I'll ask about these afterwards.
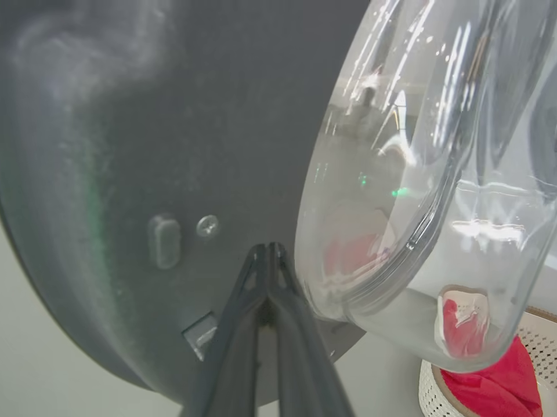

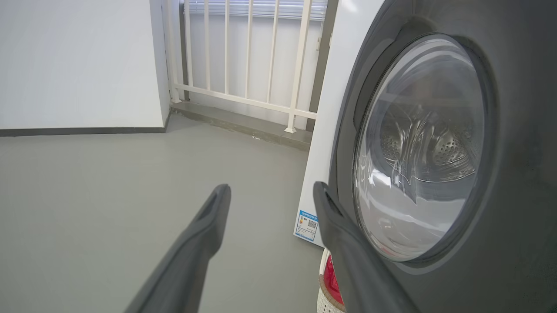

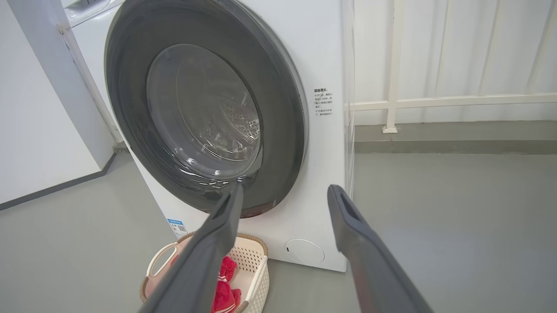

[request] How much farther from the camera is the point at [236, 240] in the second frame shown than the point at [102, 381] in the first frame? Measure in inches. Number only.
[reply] 7
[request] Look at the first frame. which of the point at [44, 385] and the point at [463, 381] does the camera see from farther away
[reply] point at [44, 385]
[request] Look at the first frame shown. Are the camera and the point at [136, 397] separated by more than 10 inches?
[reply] Yes
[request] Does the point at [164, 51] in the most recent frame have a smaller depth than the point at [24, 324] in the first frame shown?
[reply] Yes
